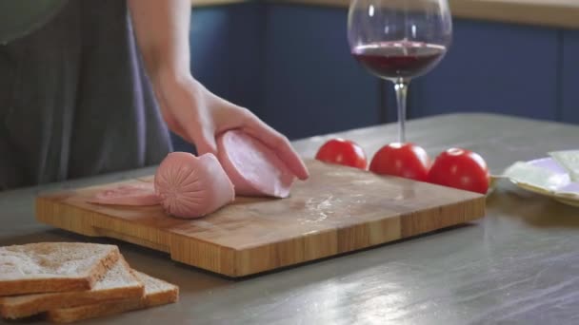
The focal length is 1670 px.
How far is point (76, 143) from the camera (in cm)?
235.5
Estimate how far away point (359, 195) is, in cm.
189.0
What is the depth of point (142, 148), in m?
2.387
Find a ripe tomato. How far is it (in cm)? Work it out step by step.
Location: (460, 170)
Edge pixels: (432, 164), (489, 177)
Span in pixels = √((489 - 432)² + (177 - 164)²) = 58 px
Physical span ≈ 6.8 cm
Distance from the camera = focal length · physical span / span in pixels = 1670 · 6.8 / 58 = 195.8 cm
